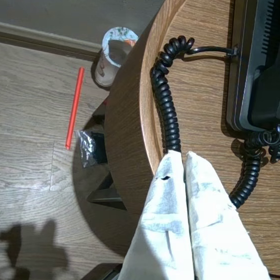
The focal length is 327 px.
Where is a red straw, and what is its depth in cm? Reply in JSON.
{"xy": [75, 107], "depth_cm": 90.9}
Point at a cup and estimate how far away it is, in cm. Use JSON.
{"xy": [116, 49], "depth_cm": 78.2}
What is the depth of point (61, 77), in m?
0.900
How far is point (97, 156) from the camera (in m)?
0.922
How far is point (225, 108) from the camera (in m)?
0.357
